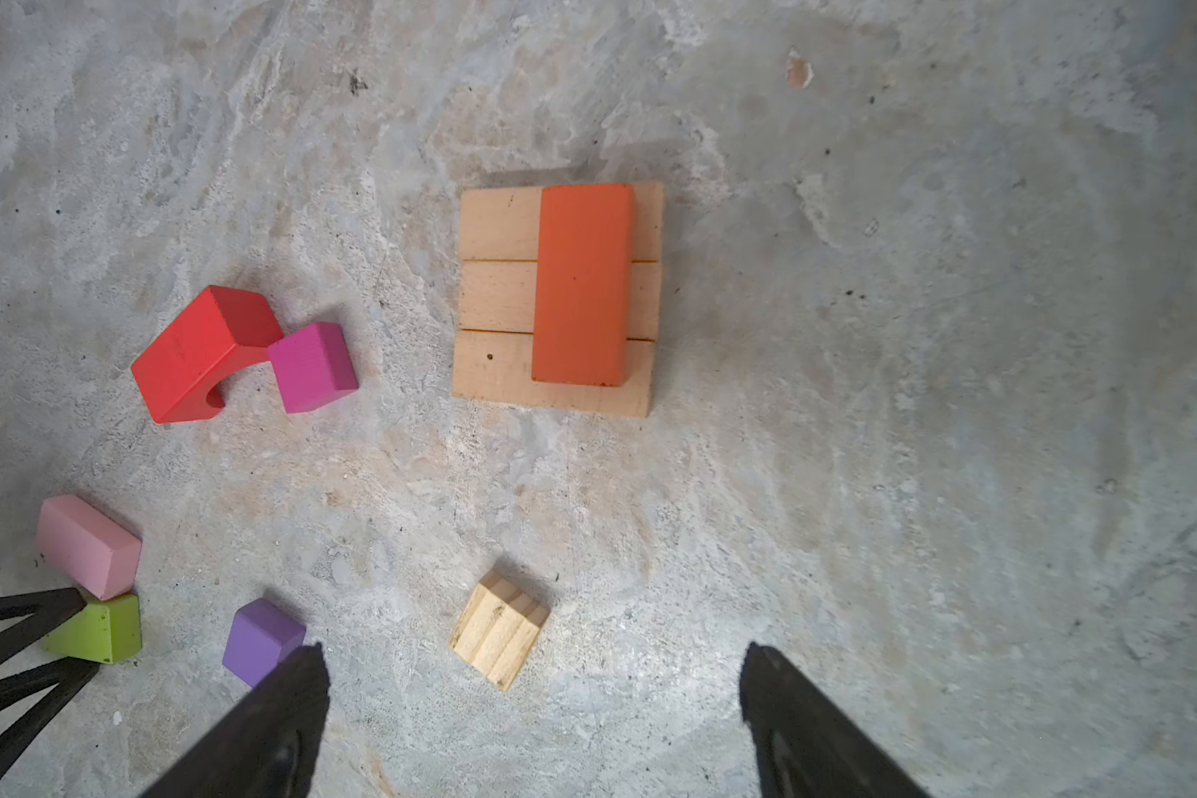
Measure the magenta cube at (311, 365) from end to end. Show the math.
True size ≈ 3.2 cm
Endpoints: (301, 330), (324, 404)
Size in the image = √((324 - 301)² + (404 - 330)²) = 77 px
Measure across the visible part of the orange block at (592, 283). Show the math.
True size ≈ 3.1 cm
Endpoints: (536, 280), (629, 286)
Size in the image = √((629 - 536)² + (286 - 280)²) = 93 px
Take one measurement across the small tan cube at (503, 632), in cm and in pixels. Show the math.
True size ≈ 2.9 cm
Endpoints: (464, 609), (531, 649)
Size in the image = √((531 - 464)² + (649 - 609)²) = 78 px
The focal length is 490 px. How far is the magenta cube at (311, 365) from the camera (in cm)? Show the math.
Distance from the camera = focal length · true size / size in the image = 490 · 3.2 / 77 = 20.4 cm
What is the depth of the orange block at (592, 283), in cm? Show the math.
Distance from the camera = focal length · true size / size in the image = 490 · 3.1 / 93 = 16.3 cm
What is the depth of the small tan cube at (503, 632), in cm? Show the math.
Distance from the camera = focal length · true size / size in the image = 490 · 2.9 / 78 = 18.2 cm
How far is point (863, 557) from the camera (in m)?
0.16
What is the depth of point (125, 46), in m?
0.26
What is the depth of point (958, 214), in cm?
15.0
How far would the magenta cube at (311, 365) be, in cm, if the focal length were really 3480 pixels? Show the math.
Distance from the camera = focal length · true size / size in the image = 3480 · 3.2 / 77 = 144.6 cm
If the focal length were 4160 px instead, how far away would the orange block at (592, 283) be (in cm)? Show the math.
Distance from the camera = focal length · true size / size in the image = 4160 · 3.1 / 93 = 138.7 cm
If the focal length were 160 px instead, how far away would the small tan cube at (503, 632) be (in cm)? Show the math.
Distance from the camera = focal length · true size / size in the image = 160 · 2.9 / 78 = 5.9 cm
